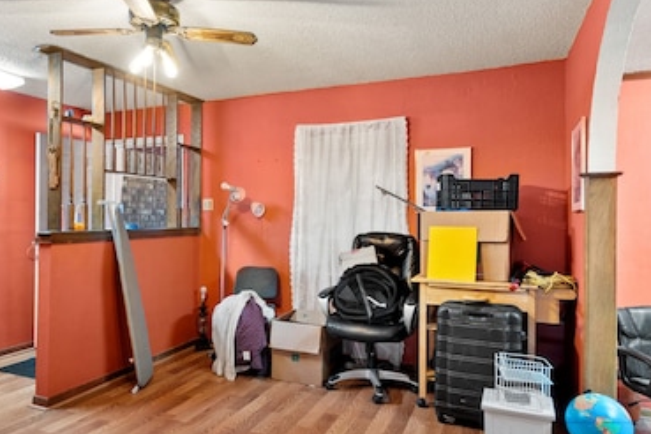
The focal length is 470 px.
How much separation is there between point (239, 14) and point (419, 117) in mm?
2004

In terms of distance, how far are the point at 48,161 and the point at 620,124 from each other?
4.18 metres

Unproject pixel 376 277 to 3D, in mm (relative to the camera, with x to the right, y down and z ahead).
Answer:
(376, 478, 3769)

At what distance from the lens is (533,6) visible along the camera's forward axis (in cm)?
295

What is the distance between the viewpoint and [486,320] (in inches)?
125

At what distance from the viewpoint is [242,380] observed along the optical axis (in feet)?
12.7

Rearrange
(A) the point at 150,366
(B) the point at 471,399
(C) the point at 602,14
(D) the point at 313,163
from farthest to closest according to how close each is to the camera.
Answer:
(D) the point at 313,163 > (A) the point at 150,366 > (B) the point at 471,399 > (C) the point at 602,14

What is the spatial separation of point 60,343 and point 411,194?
10.2ft

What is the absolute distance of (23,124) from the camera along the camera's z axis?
177 inches

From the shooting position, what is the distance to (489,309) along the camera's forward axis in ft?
10.6

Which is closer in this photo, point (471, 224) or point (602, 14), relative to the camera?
point (602, 14)

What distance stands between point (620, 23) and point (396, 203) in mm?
2214

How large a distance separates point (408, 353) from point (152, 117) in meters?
3.43

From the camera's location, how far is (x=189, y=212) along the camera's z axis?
4959mm

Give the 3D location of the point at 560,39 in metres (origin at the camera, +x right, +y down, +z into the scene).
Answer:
(1.59, -1.22, 3.52)

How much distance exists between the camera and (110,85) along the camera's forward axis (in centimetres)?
465

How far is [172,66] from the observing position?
2.92 m

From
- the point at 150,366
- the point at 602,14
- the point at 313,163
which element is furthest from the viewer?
the point at 313,163

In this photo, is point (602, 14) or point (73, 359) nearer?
point (602, 14)

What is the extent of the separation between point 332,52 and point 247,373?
2.73 metres

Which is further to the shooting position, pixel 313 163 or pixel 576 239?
pixel 313 163

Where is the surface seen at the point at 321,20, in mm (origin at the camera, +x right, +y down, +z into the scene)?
(-41, -1251, 3058)

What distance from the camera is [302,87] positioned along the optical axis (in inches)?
183
